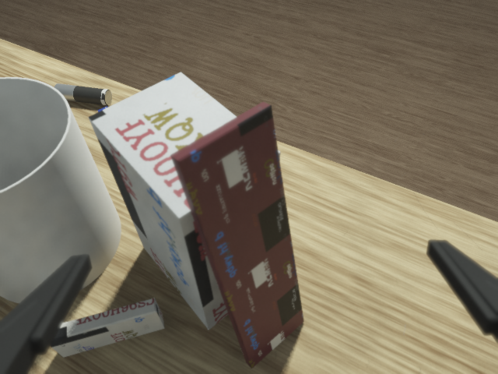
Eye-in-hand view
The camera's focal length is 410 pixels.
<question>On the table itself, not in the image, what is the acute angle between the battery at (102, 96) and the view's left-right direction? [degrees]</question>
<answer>12</answer>
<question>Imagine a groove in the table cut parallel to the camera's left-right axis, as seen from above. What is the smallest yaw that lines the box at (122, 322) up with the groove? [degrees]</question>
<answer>16</answer>
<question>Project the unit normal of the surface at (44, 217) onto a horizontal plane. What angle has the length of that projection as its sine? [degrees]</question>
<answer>90</answer>
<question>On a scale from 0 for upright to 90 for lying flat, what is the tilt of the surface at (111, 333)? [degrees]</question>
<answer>0</answer>
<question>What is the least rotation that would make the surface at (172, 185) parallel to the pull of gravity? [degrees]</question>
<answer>90</answer>
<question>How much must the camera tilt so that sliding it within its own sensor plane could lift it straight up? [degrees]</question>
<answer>51</answer>
